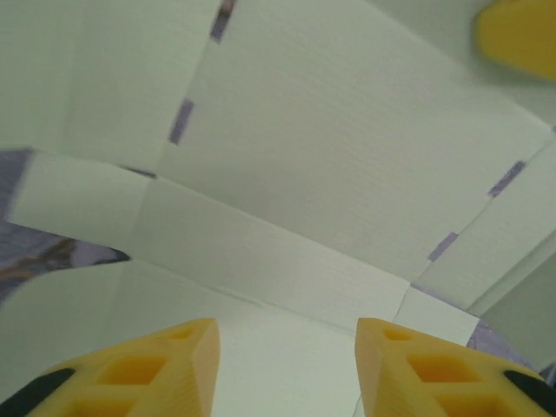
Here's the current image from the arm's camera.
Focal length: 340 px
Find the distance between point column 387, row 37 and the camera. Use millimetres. about 129 mm
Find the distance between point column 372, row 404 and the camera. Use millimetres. about 77 mm
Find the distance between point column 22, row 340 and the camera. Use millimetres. about 160 mm
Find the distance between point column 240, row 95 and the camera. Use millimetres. about 144 mm
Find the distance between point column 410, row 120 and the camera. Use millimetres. about 149 mm
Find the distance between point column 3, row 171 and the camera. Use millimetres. about 178 mm
